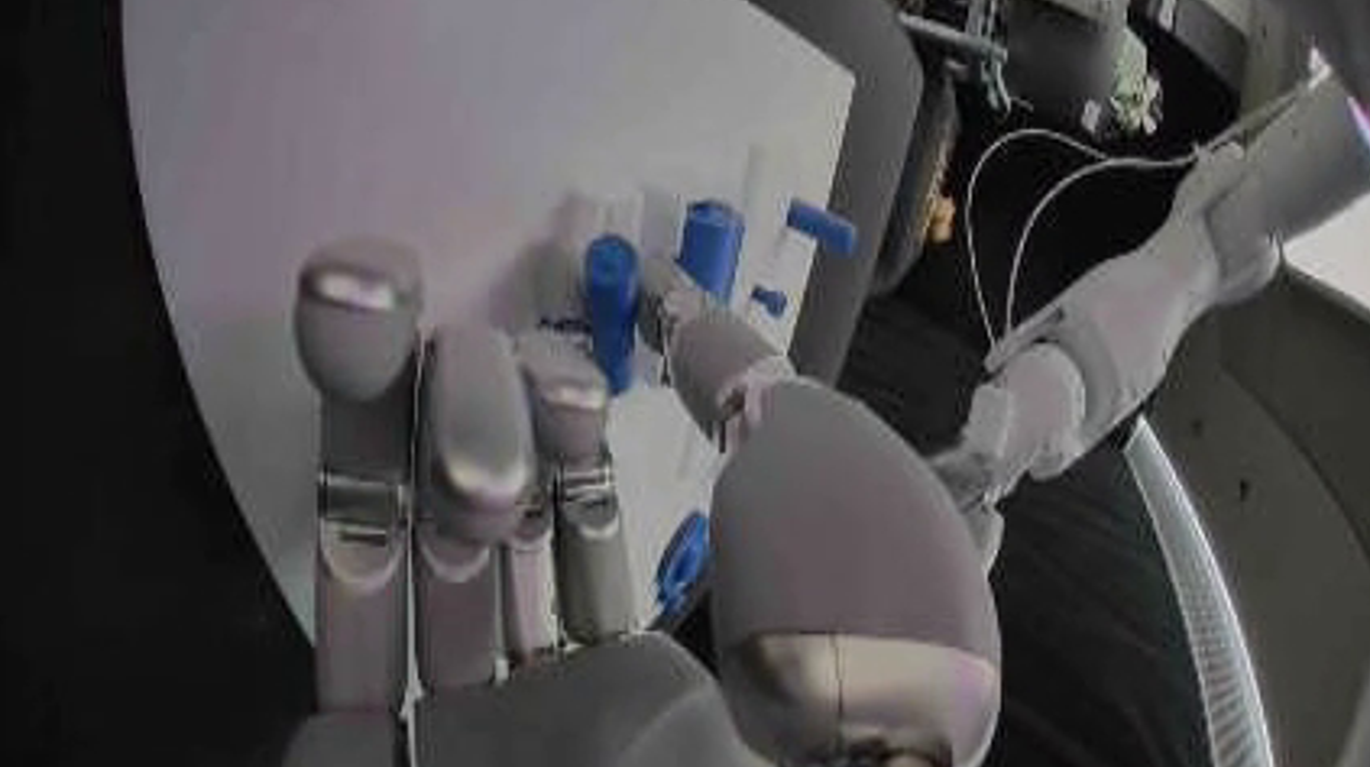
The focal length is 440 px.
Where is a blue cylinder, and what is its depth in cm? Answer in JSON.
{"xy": [710, 234], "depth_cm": 14.9}
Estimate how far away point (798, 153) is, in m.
0.245
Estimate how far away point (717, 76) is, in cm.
16.1
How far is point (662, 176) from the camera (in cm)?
16.0
